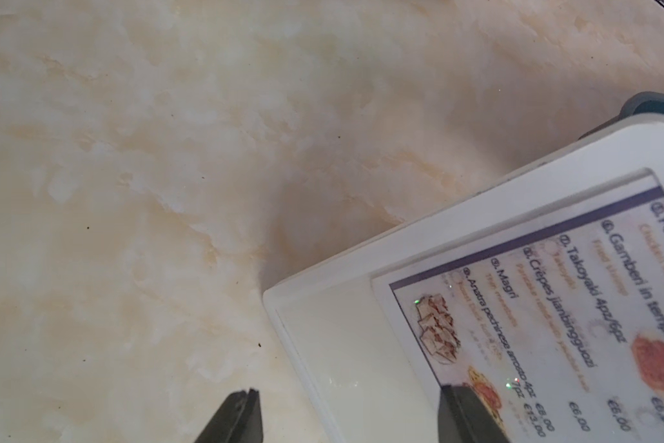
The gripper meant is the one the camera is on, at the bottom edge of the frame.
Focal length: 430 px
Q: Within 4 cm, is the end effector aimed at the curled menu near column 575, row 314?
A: No
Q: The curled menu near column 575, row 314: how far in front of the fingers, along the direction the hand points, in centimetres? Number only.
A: 3.6
